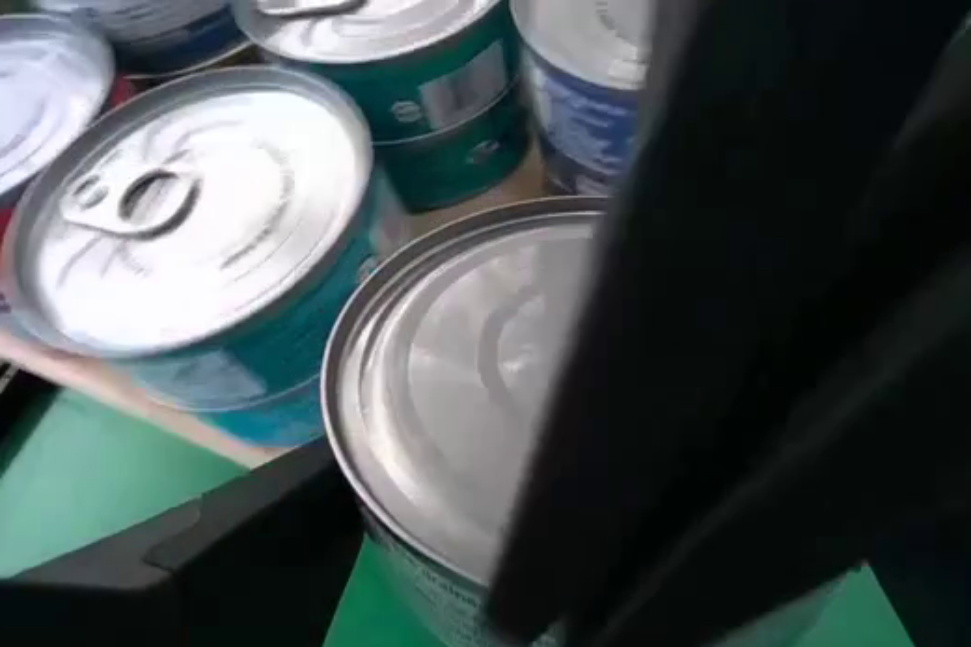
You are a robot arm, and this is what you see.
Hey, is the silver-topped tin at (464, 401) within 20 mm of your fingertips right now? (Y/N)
N

